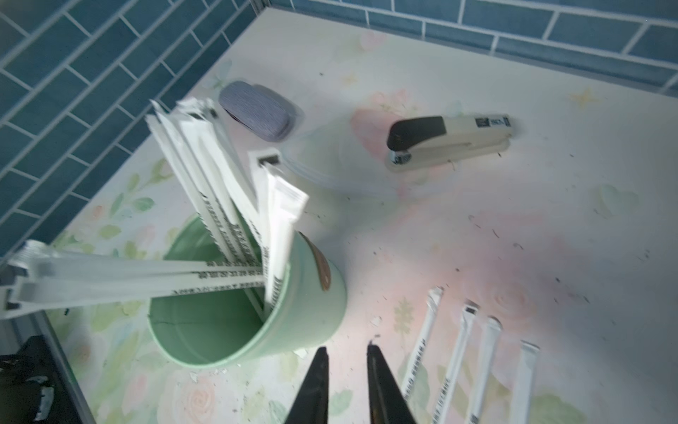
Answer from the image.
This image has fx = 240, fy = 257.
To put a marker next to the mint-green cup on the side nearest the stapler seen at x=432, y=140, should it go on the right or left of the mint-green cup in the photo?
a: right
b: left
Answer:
a
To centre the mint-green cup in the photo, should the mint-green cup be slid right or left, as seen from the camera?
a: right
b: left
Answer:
a
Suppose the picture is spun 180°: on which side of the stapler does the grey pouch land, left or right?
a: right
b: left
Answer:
a
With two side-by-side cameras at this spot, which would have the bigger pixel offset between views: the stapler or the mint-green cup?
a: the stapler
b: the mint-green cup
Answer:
b
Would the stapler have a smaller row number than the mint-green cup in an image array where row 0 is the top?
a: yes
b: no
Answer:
a
